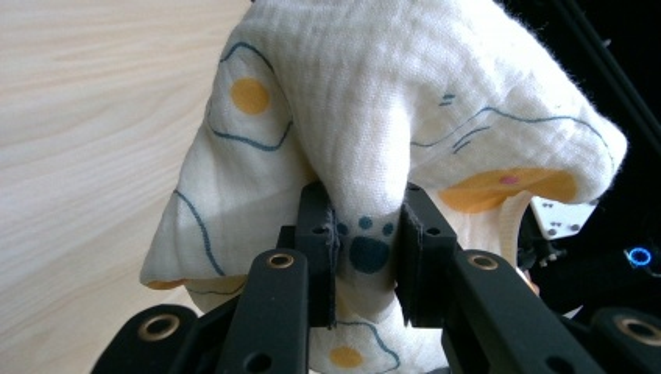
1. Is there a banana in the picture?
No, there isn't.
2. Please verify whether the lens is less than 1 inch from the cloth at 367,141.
No
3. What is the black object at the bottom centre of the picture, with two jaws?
A robot gripper
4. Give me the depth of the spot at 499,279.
2.6 inches
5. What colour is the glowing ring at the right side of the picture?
The glowing ring is blue.
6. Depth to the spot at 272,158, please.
3.8 inches
